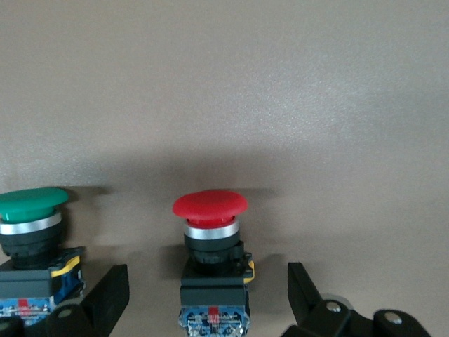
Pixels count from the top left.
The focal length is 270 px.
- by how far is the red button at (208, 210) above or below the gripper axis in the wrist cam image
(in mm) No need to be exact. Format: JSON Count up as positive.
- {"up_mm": 42}
